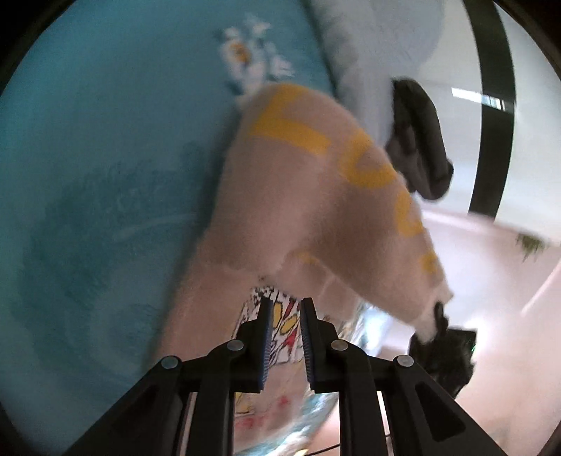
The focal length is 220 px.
Roughly how far is the spot at (291, 101) from the spot at (338, 230) in the actual scene (cm)? Format: JSON
=> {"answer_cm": 9.9}
Please report the distance between the lens and the spot at (158, 289). Answer in cm. Format: JSON
=> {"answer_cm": 10.6}
farther from camera: the spot at (236, 183) or the spot at (454, 204)? Format: JSON
=> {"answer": "spot at (454, 204)"}
